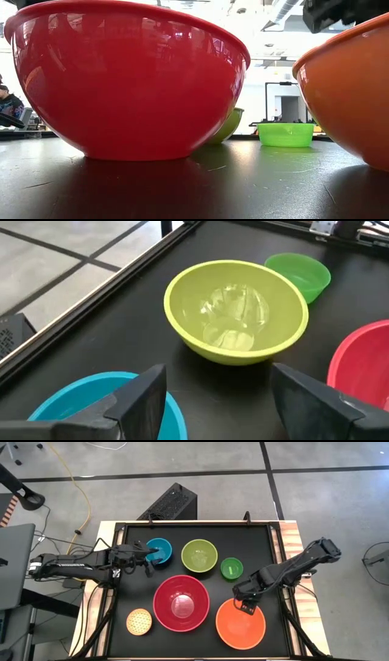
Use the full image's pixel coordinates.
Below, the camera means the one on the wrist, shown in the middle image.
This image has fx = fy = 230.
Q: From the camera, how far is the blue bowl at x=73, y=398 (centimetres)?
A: Depth: 25 centimetres.
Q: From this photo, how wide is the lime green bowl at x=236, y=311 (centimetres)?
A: Around 19 centimetres, I'd say.
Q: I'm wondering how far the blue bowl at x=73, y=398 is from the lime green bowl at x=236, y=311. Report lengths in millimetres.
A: I'd say 271 millimetres.
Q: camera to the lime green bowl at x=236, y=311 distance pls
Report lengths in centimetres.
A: The camera is 39 centimetres from the lime green bowl at x=236, y=311.
